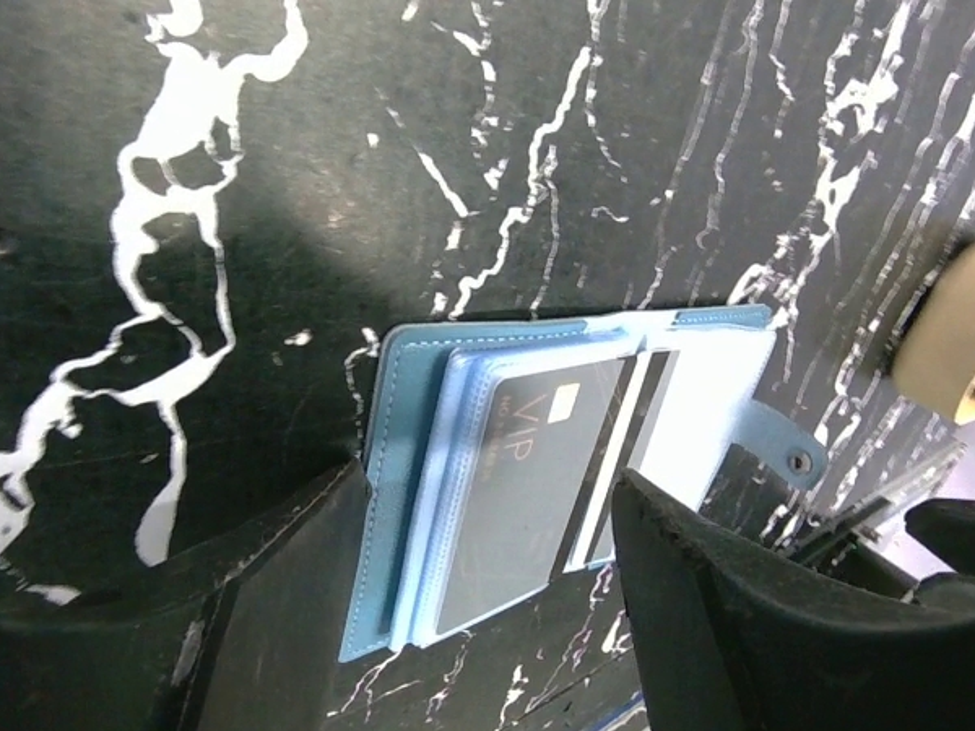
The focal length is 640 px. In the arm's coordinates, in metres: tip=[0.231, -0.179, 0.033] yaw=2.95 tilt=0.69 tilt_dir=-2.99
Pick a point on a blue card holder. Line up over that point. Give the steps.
Blue card holder: pixel (441, 369)
Where the gripper would land: (461, 453)
Error right in the image ≈ 0.000 m
Error up in the image ≈ 0.020 m
Image right, in the arm's axes = (cos(yaw), sin(yaw)) = (cos(2.95), sin(2.95)) = (-0.982, 0.190)
Image up, in the arm's axes = (-sin(yaw), cos(yaw)) = (-0.190, -0.982)
Move = error right * image right + error up * image up = 0.000 * (-0.982, 0.190) + 0.020 * (-0.190, -0.982) = (-0.004, -0.020) m
Goal = tip + move = (0.231, -0.179) + (-0.004, -0.020) = (0.227, -0.199) m
Length of the move = sqrt((-0.004)^2 + (-0.020)^2) = 0.02040 m
Lined up before moving (within 0.02 m)? 0.02040 >= 0.02, so no
